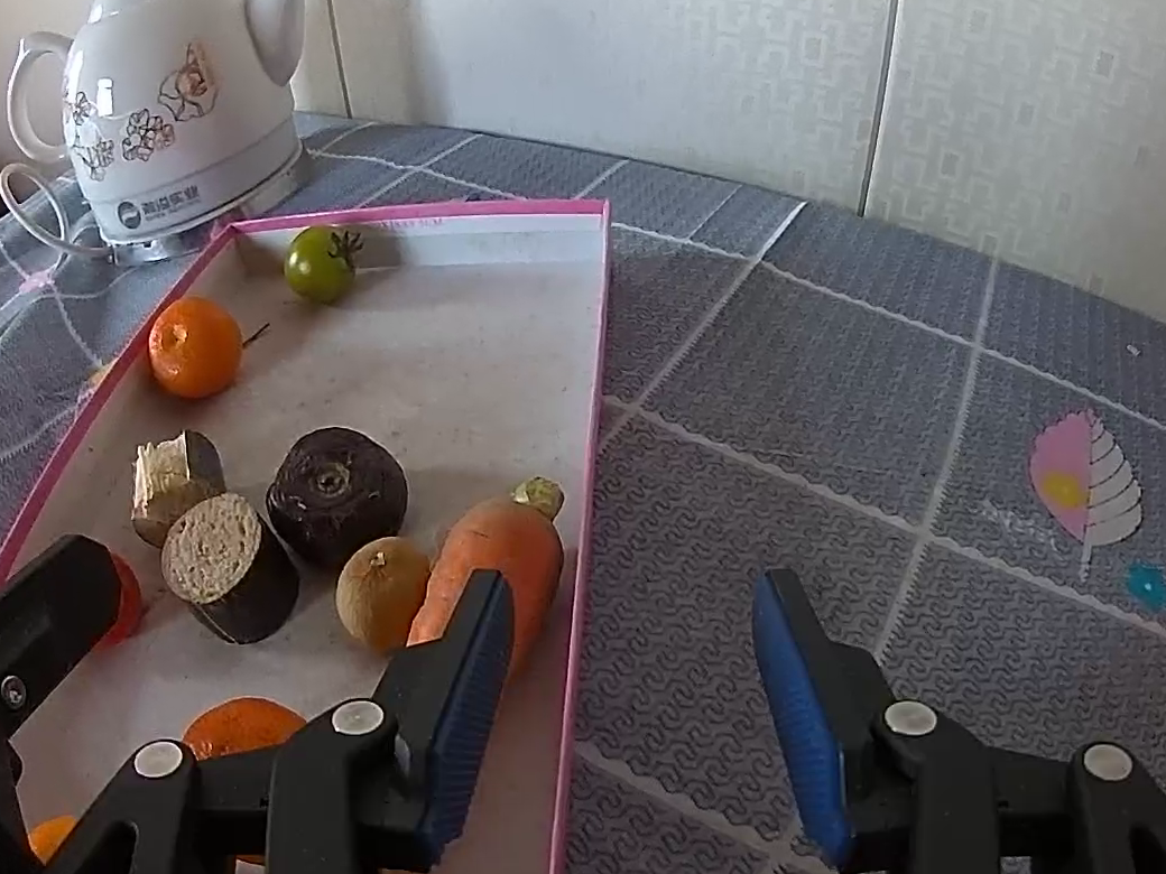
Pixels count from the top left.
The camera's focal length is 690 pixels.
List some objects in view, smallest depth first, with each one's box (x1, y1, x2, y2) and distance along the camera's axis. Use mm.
- brown round fruit: [336, 536, 431, 654]; 156 mm
- orange carrot: [408, 477, 564, 675]; 162 mm
- cut vegetable chunk: [132, 430, 226, 548]; 172 mm
- dark purple round vegetable: [267, 427, 408, 570]; 178 mm
- green tomato: [284, 226, 354, 304]; 263 mm

